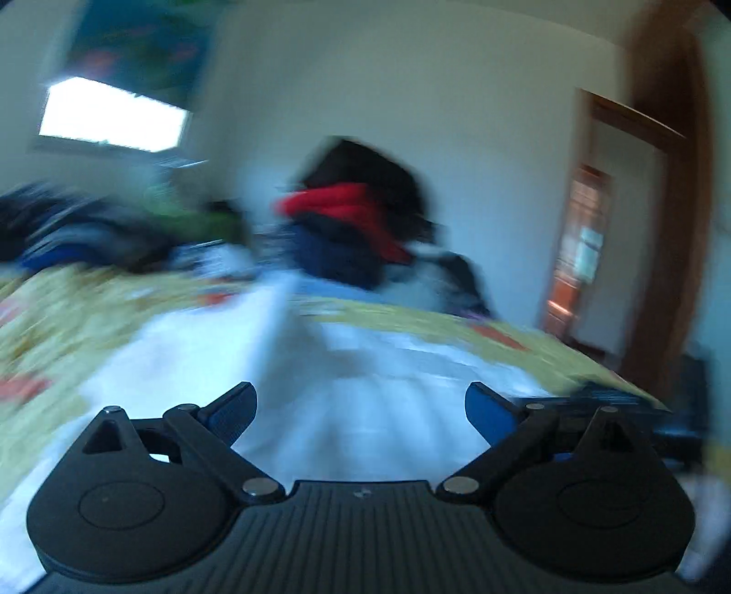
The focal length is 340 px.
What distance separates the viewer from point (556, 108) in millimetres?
1726

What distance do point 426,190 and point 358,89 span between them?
2.998ft

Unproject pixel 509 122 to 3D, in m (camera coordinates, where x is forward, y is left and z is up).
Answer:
(1.832, -0.939, 1.174)

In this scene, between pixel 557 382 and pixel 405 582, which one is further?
pixel 557 382

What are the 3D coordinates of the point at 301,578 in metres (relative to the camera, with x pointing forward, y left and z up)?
(0.037, 0.009, -0.040)

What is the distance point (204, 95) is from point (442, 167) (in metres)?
1.831

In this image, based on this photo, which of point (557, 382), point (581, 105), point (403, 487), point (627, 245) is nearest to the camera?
point (403, 487)

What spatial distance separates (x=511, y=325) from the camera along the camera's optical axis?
85.7cm

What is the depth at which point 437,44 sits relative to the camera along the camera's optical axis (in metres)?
1.874

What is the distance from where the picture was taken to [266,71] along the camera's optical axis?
226.9cm

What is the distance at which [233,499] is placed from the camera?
0.191 feet

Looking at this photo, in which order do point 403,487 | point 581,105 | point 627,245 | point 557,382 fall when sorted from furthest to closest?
point 627,245 > point 581,105 > point 557,382 > point 403,487

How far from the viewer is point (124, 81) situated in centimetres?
135.0

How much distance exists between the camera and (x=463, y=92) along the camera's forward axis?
1.883 meters

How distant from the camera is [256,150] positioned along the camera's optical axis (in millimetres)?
2390

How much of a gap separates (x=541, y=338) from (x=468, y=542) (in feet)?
2.788

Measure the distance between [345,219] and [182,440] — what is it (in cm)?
149.5

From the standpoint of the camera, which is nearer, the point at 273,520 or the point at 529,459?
the point at 273,520

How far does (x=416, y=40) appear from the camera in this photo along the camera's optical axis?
1.910 m

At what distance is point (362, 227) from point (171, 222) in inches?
44.92

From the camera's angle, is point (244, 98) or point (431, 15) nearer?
point (431, 15)

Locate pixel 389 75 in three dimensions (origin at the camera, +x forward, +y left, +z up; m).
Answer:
(2.011, -0.185, 1.607)

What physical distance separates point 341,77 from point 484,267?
1700mm
